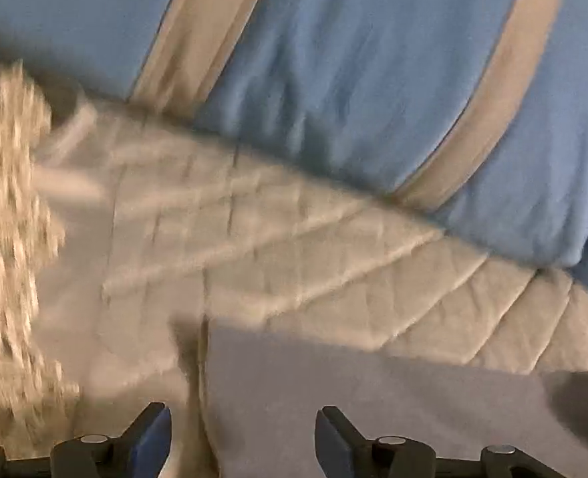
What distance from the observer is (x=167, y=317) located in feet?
0.648

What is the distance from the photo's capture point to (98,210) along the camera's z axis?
0.729 feet

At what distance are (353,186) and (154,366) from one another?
0.716ft

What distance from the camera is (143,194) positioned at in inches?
9.68

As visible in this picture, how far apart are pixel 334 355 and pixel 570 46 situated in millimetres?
321

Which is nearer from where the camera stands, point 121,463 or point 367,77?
point 121,463

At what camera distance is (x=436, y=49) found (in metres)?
0.309

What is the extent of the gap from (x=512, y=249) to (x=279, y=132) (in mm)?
231

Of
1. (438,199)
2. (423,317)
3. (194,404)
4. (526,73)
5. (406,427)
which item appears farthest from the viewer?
(438,199)

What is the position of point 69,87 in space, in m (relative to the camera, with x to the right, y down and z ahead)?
(-0.129, -0.094, 0.265)

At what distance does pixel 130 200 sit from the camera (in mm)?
238

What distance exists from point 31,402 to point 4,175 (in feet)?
0.361

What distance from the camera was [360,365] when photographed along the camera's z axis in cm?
23.0

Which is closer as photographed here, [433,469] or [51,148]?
[433,469]

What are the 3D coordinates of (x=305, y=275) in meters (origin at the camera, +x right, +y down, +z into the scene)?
(0.006, 0.019, 0.261)

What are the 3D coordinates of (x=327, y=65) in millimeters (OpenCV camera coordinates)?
(23, -109, 300)

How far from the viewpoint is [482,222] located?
39.6cm

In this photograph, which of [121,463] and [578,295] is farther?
[578,295]

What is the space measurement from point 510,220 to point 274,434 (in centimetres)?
30.6

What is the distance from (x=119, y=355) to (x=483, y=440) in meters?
0.183

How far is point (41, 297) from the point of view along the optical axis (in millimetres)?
173

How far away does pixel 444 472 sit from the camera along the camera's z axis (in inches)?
3.49

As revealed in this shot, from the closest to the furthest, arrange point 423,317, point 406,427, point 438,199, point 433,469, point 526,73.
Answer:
1. point 433,469
2. point 406,427
3. point 423,317
4. point 526,73
5. point 438,199
